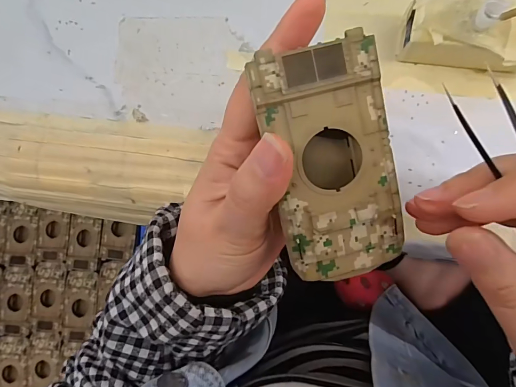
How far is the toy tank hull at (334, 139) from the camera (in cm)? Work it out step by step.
Endpoints: (307, 46), (359, 275)
Real size ≈ 10.0 cm
Size in pixels = √((359 − 307)² + (275 − 46)²) = 235 px
Focal length ≈ 360 px
Depth = focal length × real size / size in pixels = 360 × 10.0 / 235 = 15.3 cm
